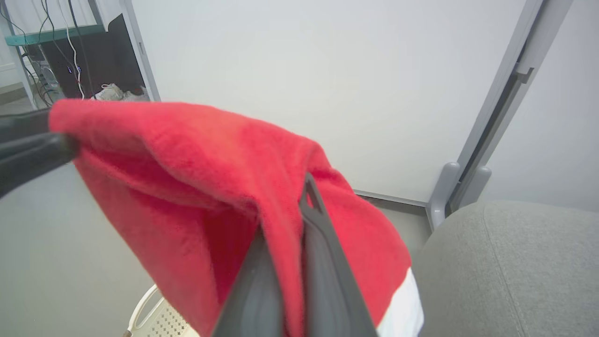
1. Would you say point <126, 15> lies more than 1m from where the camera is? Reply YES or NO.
NO
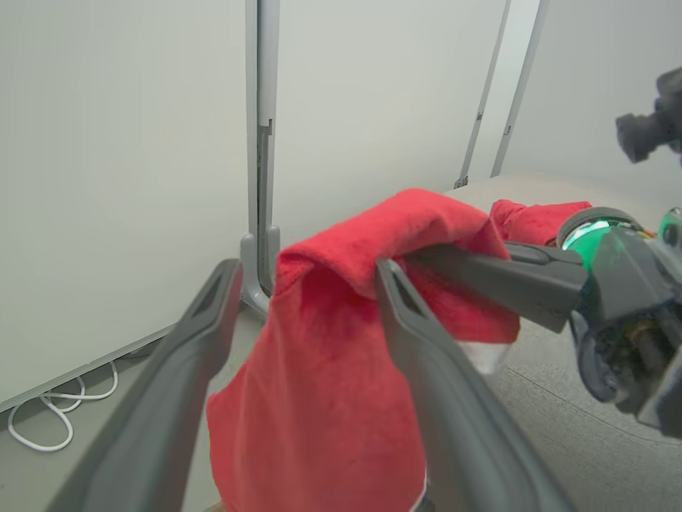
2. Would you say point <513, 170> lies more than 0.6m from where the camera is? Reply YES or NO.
YES
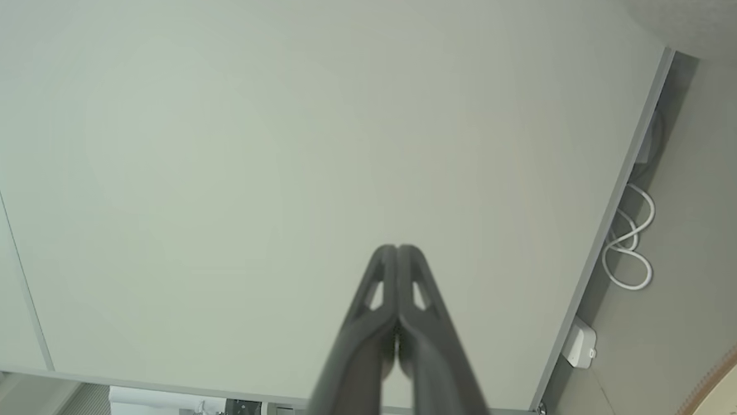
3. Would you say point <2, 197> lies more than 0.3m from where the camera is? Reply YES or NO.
YES
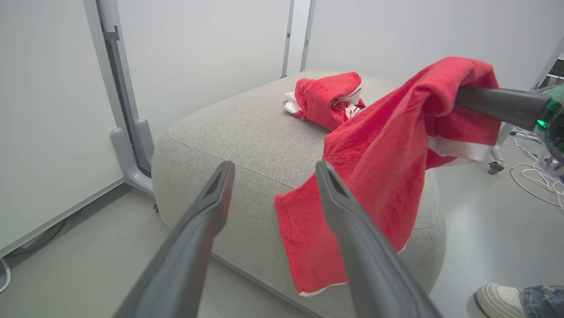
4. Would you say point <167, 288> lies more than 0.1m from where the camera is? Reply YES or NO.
NO
